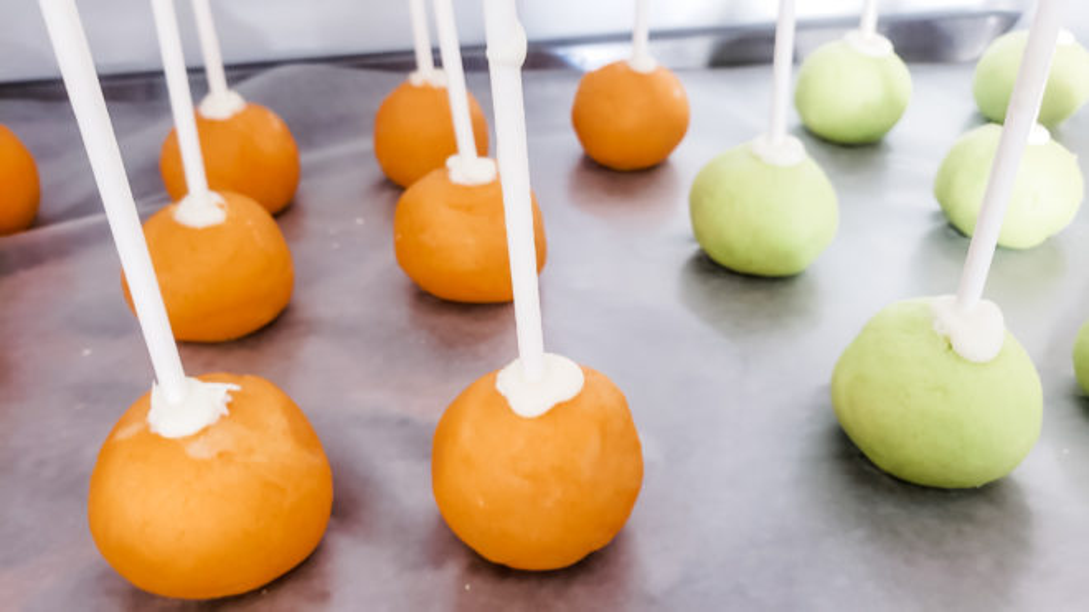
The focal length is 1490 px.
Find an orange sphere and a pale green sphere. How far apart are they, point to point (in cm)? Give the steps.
Orange sphere: pixel (212, 497), depth ~ 25.1 cm
Pale green sphere: pixel (934, 401), depth ~ 26.9 cm
Gap in the image plane ~ 12.7 cm
Depth gap = 26.9 - 25.1 = 1.8 cm
Total distance = sqrt(gap in the image plane**2 + depth gap**2) = sqrt(12.7**2 + 1.8**2) = 12.8 cm
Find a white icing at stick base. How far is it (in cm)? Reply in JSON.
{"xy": [188, 408], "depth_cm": 25.2}
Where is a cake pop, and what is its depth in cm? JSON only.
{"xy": [1030, 190], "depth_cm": 34.1}
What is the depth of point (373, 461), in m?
0.294
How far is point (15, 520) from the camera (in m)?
0.281
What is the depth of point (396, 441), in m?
0.300
